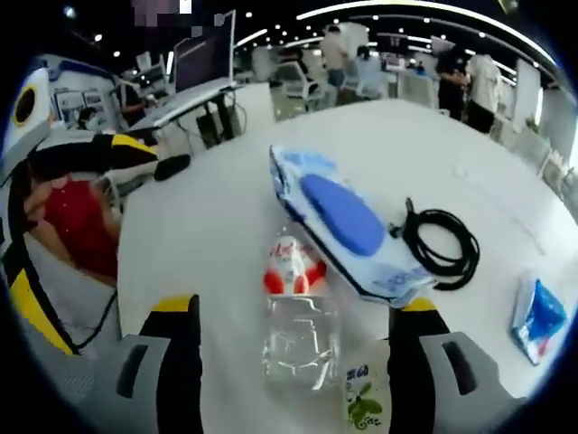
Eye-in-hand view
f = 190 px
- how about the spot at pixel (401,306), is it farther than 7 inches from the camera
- no
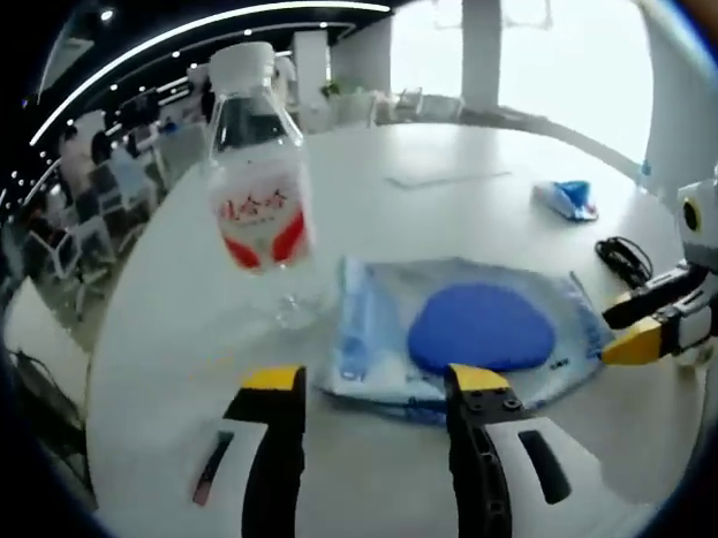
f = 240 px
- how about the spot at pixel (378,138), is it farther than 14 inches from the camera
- yes
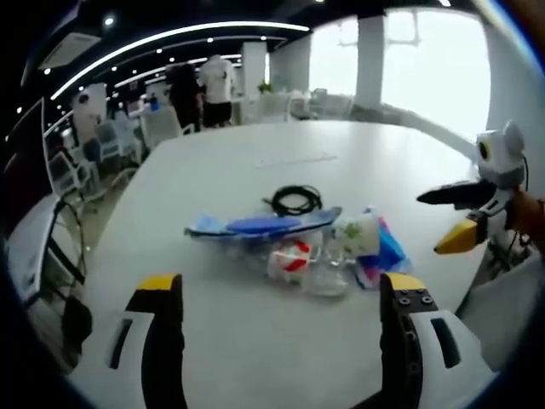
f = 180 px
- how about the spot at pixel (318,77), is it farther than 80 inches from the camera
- yes
